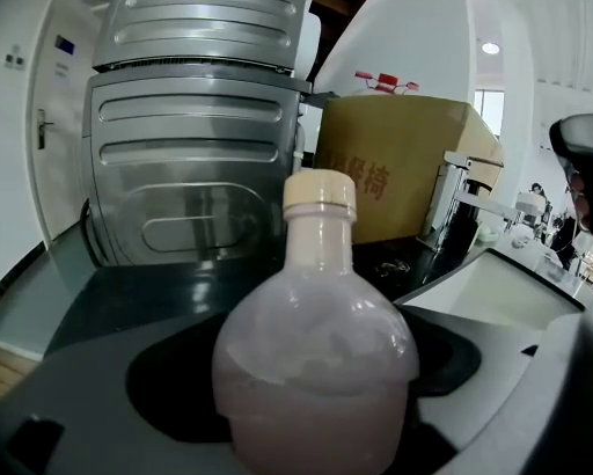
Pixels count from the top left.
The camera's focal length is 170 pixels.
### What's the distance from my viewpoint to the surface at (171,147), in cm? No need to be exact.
Approximately 30 centimeters.

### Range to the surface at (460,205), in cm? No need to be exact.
Approximately 23 centimeters.

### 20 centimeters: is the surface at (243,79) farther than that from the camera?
Yes.

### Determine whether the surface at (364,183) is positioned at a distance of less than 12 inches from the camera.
No.

